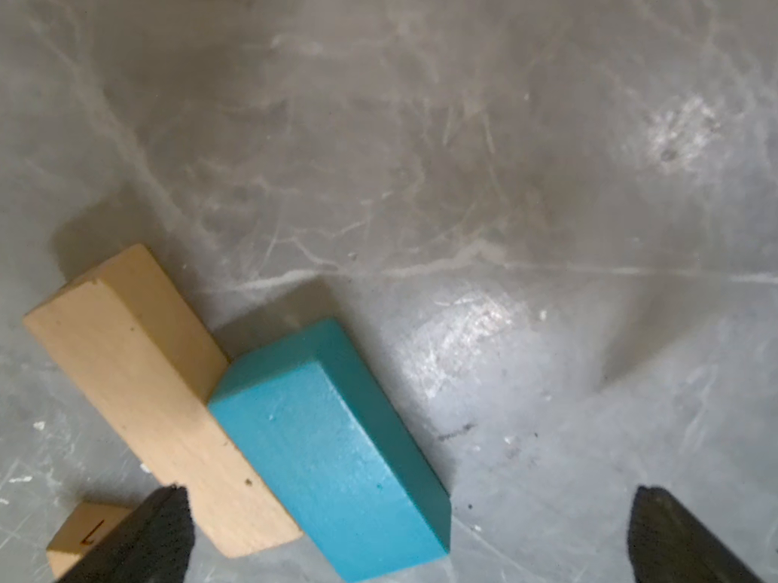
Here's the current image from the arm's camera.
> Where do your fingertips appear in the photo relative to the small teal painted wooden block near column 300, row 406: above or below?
Below.
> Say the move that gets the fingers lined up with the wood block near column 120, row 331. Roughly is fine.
Left by 0.06 metres / up by 0.02 metres.
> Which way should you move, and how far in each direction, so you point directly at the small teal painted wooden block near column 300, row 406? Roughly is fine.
Left by 0.02 metres / up by 0.01 metres.
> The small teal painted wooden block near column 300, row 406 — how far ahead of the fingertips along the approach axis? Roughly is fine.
0.02 metres.
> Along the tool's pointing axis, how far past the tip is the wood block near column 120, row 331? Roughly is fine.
0.02 metres.
